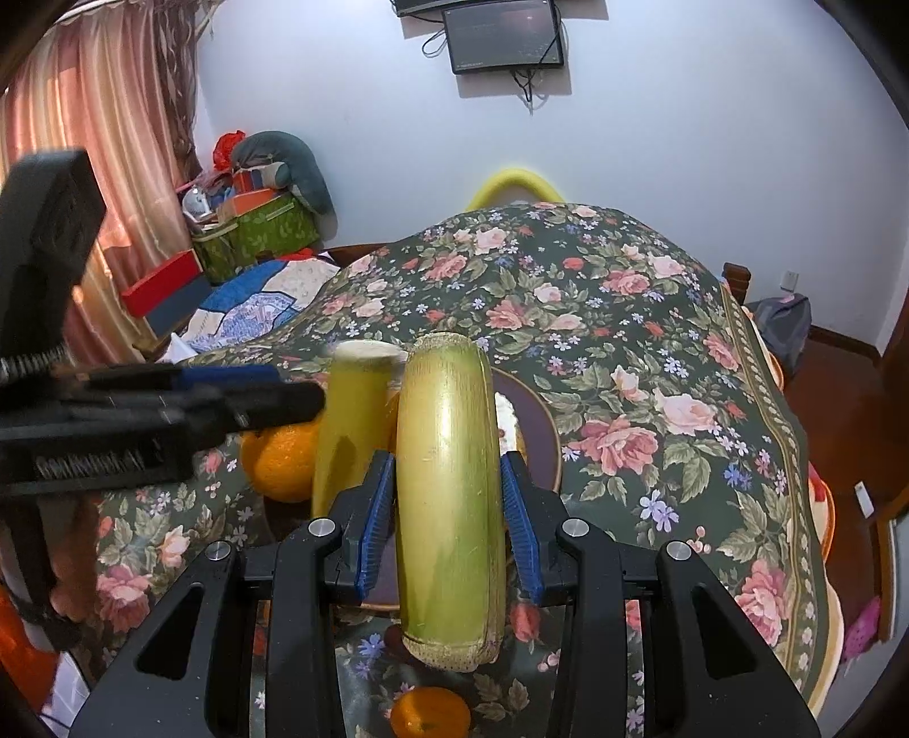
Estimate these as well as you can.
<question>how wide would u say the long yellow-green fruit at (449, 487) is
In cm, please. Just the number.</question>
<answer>3</answer>
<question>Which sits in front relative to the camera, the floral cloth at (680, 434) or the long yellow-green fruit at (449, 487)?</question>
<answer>long yellow-green fruit</answer>
